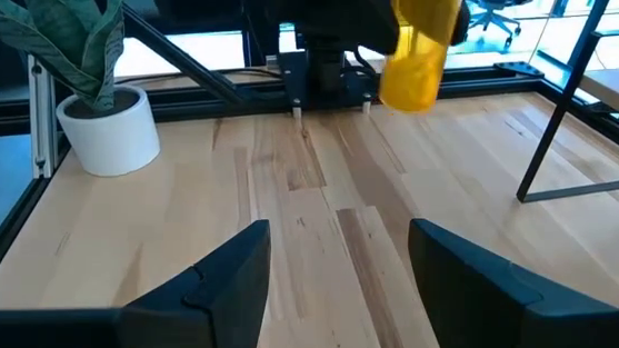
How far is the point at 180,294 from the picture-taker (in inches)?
2.49

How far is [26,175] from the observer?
1.405ft

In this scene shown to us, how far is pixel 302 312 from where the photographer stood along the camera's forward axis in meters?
0.290

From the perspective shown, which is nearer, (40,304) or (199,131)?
(40,304)

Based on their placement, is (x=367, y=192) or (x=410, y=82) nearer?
(x=410, y=82)

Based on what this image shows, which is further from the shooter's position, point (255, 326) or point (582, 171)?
point (582, 171)

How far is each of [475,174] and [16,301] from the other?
0.475 m

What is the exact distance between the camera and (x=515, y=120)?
0.534 meters

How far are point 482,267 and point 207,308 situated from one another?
0.178 ft

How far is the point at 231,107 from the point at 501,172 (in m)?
0.379

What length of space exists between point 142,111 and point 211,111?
4.90 inches

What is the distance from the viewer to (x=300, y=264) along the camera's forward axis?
32.9cm

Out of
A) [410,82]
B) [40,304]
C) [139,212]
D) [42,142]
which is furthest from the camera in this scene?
[42,142]

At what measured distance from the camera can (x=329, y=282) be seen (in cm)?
31.3

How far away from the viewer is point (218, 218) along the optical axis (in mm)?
374

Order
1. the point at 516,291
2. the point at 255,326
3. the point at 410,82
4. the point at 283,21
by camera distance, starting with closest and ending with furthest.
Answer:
the point at 516,291 → the point at 255,326 → the point at 410,82 → the point at 283,21

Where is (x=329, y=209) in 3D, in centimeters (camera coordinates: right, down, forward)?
(2.1, 3.8, 38.4)

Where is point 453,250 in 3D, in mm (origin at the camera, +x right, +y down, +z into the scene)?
(33, 18, 82)

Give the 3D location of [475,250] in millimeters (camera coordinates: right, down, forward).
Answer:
(38, 18, 83)

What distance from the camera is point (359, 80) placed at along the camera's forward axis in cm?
57.4

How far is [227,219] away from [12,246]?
0.666 feet

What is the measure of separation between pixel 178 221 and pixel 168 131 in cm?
19.0

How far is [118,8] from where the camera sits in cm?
35.3
